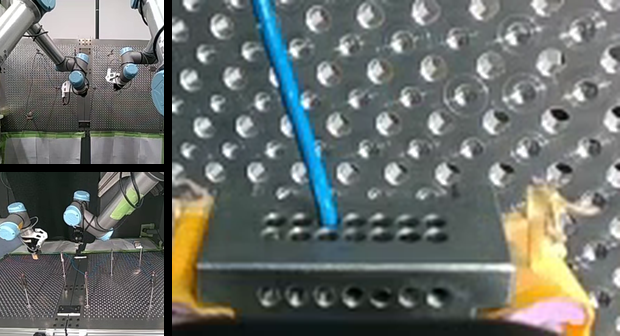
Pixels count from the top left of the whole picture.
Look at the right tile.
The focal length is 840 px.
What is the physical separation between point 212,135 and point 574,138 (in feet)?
0.472

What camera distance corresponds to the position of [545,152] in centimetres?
29.3

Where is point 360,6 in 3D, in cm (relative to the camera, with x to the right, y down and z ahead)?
(-1.2, -5.6, 29.1)

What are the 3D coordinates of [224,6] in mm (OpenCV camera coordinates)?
(-64, -60, 309)

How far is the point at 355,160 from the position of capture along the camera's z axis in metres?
0.321

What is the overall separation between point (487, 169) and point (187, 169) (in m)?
0.129

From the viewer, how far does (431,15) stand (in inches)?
11.19

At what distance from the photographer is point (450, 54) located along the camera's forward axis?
0.288 metres

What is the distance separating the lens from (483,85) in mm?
290

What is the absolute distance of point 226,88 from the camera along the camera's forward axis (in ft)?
1.067

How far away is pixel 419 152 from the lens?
0.310 m

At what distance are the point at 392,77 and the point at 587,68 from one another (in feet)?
0.223

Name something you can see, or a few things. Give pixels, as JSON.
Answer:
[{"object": "blue cable", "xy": [271, 34]}, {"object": "connector", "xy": [352, 258]}]

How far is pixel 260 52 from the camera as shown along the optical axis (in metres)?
0.317
